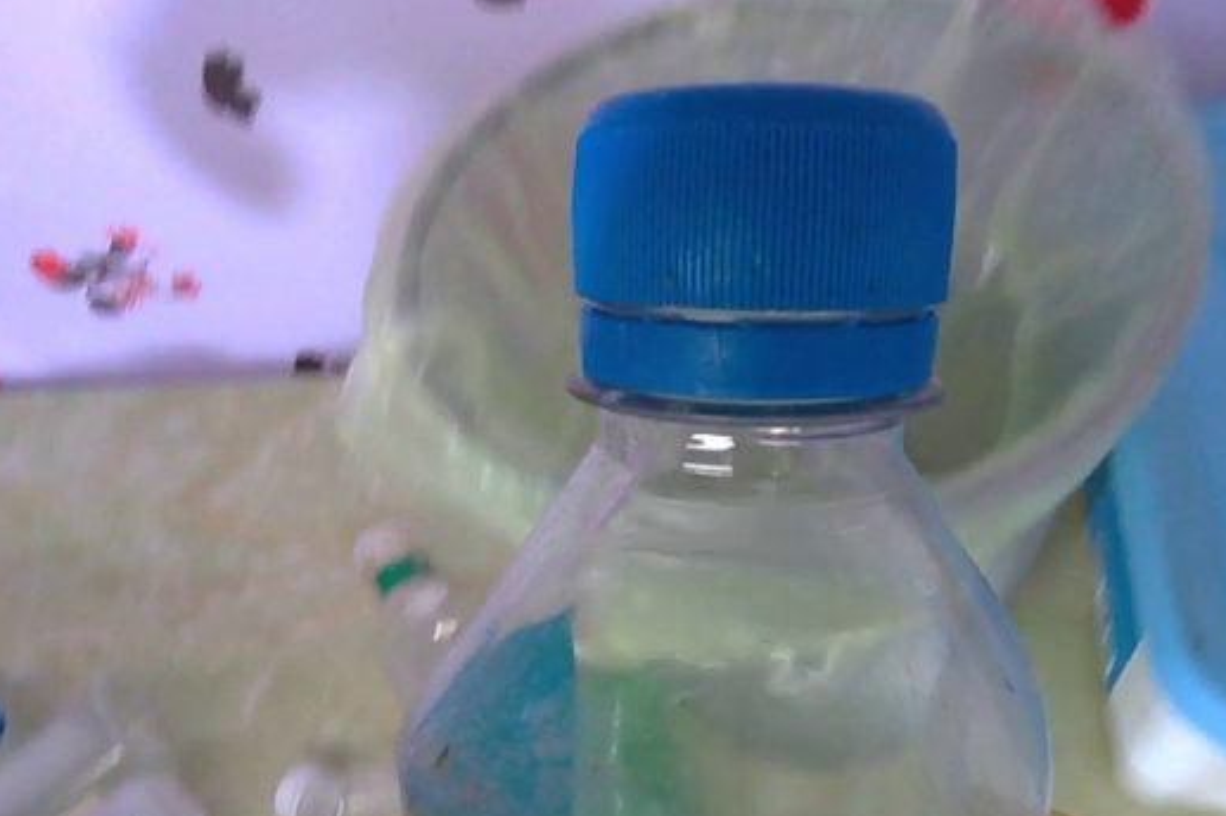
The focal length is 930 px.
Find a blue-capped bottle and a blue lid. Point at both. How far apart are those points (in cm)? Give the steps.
Blue-capped bottle: pixel (726, 757), depth ≈ 7.0 cm
Blue lid: pixel (762, 228), depth ≈ 6.8 cm
Difference in the image plane ≈ 4.0 cm
Depth difference = 7.0 - 6.8 = 0.2 cm
Straight-line distance = sqrt(difference in the image plane^2 + depth difference^2) = sqrt(4.0^2 + 0.2^2) = 4.0 cm
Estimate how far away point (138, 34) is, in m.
0.496
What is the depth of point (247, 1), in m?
0.478
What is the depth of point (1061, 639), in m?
0.502
